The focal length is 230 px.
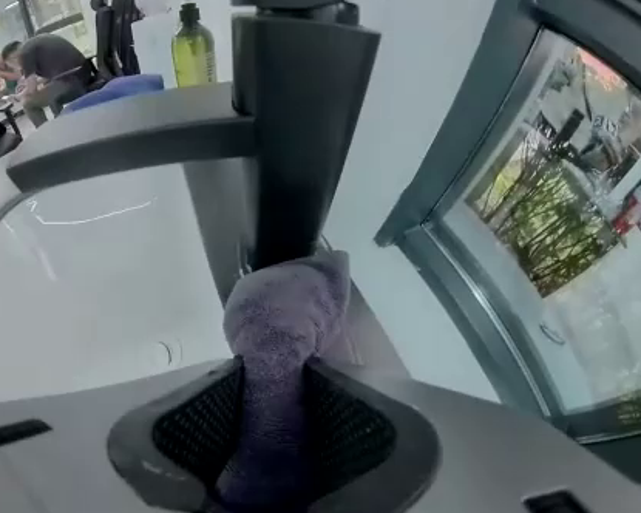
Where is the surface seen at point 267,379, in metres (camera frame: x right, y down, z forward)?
(-0.022, 0.057, 0.099)

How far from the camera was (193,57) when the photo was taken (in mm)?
215

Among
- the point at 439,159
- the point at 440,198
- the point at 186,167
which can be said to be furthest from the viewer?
the point at 440,198

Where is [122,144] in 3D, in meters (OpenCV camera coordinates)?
(-0.065, -0.038, 0.056)

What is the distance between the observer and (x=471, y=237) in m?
0.62

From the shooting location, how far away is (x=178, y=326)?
242 mm

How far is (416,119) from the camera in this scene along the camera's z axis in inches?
13.58

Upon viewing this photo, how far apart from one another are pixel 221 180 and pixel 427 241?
1.878ft

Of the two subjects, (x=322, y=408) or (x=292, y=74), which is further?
(x=322, y=408)

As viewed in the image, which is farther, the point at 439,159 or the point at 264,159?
the point at 439,159

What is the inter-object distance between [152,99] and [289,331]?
12.0cm

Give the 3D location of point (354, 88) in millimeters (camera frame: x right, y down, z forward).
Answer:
(13, -56, 69)

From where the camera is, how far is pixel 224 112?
0.07 meters

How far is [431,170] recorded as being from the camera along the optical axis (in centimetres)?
44.6

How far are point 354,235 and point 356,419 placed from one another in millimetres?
580

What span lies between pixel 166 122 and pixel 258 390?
0.380ft

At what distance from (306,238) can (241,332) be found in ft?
0.21

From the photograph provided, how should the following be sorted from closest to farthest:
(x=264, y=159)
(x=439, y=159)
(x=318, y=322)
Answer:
(x=264, y=159)
(x=318, y=322)
(x=439, y=159)

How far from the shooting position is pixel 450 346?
21.23 inches

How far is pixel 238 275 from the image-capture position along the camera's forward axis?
165mm

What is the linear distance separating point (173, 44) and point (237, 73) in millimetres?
297

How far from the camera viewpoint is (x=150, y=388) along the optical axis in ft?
0.20

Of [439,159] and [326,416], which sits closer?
[326,416]
